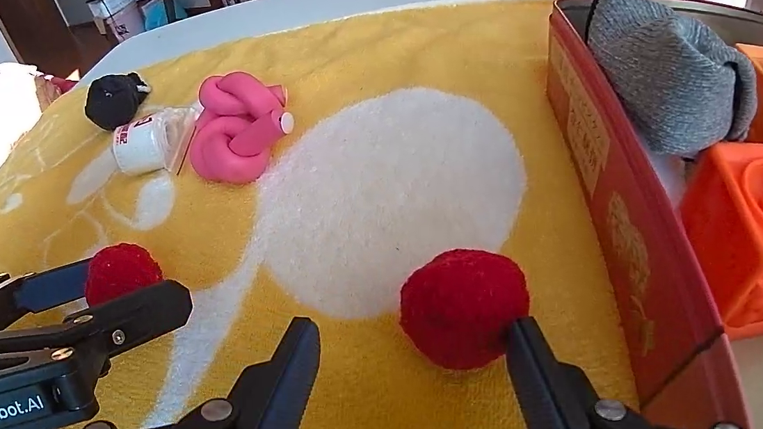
**Question:** To swap the red pompom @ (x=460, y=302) and the pink knotted tube, which way should someone at the camera slide the red pompom, left or right? Return JSON.
**Answer:** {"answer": "left"}

**Question:** If you stood behind the camera looking the way it points, which hand would be on the side of the pink knotted tube: right or left? Return JSON.
**Answer:** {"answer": "left"}

**Question:** After rotating the image 180 degrees, would the pink knotted tube be shown higher than the red pompom? Return JSON.
**Answer:** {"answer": "no"}

**Question:** Cropping away the upper part of the picture bit by bit, which of the red pompom or the pink knotted tube is the last to remain? Return JSON.
**Answer:** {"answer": "the red pompom"}

**Question:** Assuming the red pompom and the pink knotted tube were identical in real size, which would cover more pixels, the pink knotted tube or the red pompom? Return JSON.
**Answer:** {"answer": "the red pompom"}

